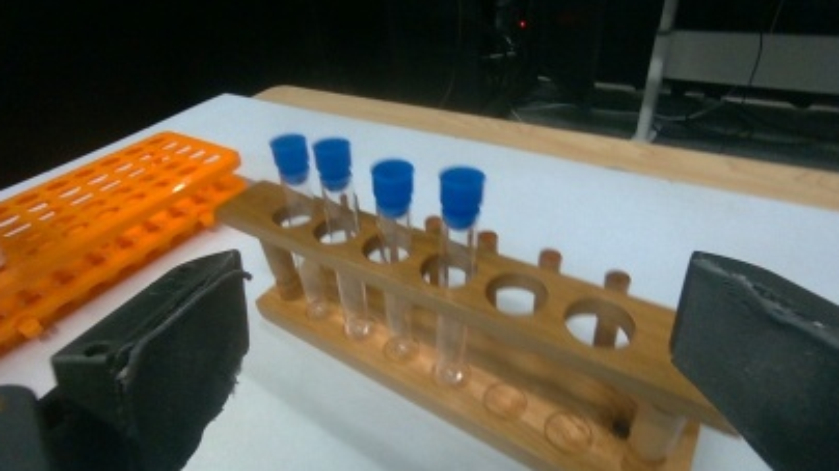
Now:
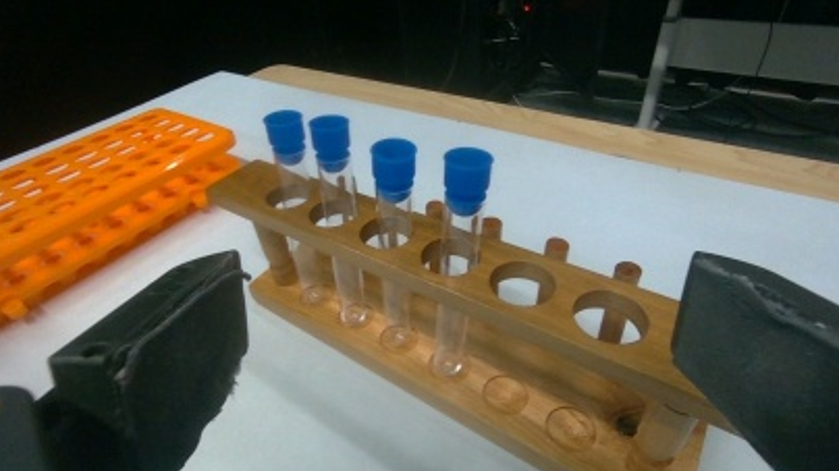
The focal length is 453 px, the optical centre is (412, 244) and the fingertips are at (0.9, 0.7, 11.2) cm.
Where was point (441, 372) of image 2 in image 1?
[442, 381]
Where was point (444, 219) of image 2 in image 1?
[442, 234]
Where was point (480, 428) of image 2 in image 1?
[480, 434]
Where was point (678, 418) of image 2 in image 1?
[666, 419]
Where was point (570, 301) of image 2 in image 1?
[561, 310]
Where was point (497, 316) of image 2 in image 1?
[494, 325]
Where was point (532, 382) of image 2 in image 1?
[531, 389]
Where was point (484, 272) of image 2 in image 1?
[480, 284]
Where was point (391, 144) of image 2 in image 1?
[390, 165]
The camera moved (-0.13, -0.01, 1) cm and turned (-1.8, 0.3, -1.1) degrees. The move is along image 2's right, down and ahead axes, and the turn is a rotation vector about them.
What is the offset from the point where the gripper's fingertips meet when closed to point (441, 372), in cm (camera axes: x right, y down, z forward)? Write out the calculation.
Match in image 1: (442, 381)
Lens distortion: small
With the camera's turn undone = (442, 381) rotated by (1.8, -0.3, 1.1) degrees = (437, 366)
Disparity in y = 366 - 372 = -6 px, too small to triangulate
Estimated depth ≈ 21.4 cm
Right of the camera = (x - centre x) × depth / focal length = (441 - 412) × 21.4 / 453 = 1.4 cm
Down from the camera = (y - centre y) × depth / focal length = (372 - 244) × 21.4 / 453 = 6.0 cm
Offset = (right, down, depth) - fingertips = (1.4, 6.0, 21.4) - (0.9, 0.7, 11.2) = (0.5, 5.3, 10.2) cm
Between the fingers? no
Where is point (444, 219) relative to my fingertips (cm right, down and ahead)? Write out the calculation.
Match in image 1: (442, 234)
Lens distortion: small
With the camera's turn undone = (442, 234) rotated by (1.8, -0.3, 1.1) degrees = (440, 220)
Disparity in x = 440 - 444 = -4 px, too small to triangulate
Estimated depth ≈ 16.4 cm
Right of the camera = (x - centre x) × depth / focal length = (444 - 412) × 16.4 / 453 = 1.2 cm
Down from the camera = (y - centre y) × depth / focal length = (219 - 244) × 16.4 / 453 = -0.9 cm
Offset = (right, down, depth) - fingertips = (1.2, -0.9, 16.4) - (0.9, 0.7, 11.2) = (0.3, -1.6, 5.2) cm
Between the fingers? no
